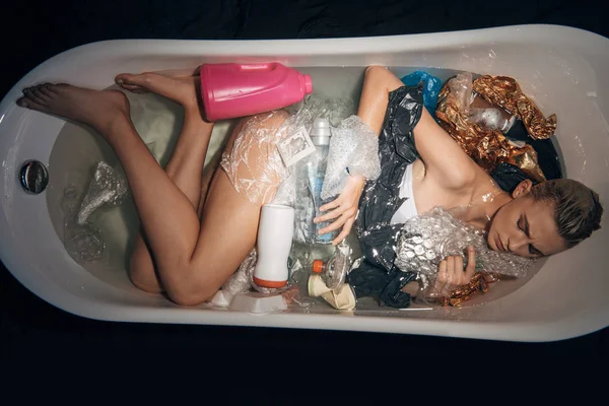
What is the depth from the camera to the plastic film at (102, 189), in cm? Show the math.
Opposite edges: (107, 163), (81, 225)
Actual size parallel to the image plane: about 19.0 cm
Size in pixels = sqrt((107 - 81)^2 + (225 - 163)^2) = 67 px
Focal length: about 430 px
Depth = focal length * actual size / size in pixels = 430 * 19.0 / 67 = 121.9 cm
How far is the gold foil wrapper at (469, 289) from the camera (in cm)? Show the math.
Opposite edges: (448, 306), (492, 275)
Actual size parallel to the image plane: about 15.0 cm
Size in pixels = sqrt((492 - 448)^2 + (306 - 275)^2) = 54 px
Depth = focal length * actual size / size in pixels = 430 * 15.0 / 54 = 119.4 cm
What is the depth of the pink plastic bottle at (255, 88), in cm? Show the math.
Opposite edges: (199, 93), (312, 88)
Actual size parallel to the image plane: about 27.0 cm
Size in pixels = sqrt((312 - 199)^2 + (93 - 88)^2) = 113 px
Depth = focal length * actual size / size in pixels = 430 * 27.0 / 113 = 102.7 cm
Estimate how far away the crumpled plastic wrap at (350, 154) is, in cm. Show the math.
Opposite edges: (350, 116), (336, 196)
Actual size parallel to the image plane: about 20.1 cm
Size in pixels = sqrt((350 - 336)^2 + (196 - 116)^2) = 81 px
Depth = focal length * actual size / size in pixels = 430 * 20.1 / 81 = 106.7 cm
